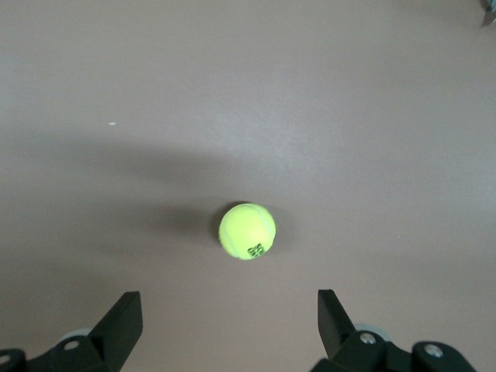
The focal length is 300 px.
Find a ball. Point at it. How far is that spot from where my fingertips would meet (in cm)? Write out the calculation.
Where the fingertips would meet: pixel (230, 296), depth ≈ 16.4 cm
Ball: pixel (248, 231), depth ≈ 35.4 cm
Forward = object depth − fingertip depth = 35.4 − 16.4 = 19.0 cm
Right of the fingertips ≈ 0.9 cm
Down from the fingertips ≈ -0.8 cm
Distance = √(forward² + right² + down²) = √(19.0² + 0.9² + (-0.8)²) = 19.0 cm
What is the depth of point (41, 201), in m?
0.37
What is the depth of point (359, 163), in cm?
40.7
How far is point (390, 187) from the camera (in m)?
0.42
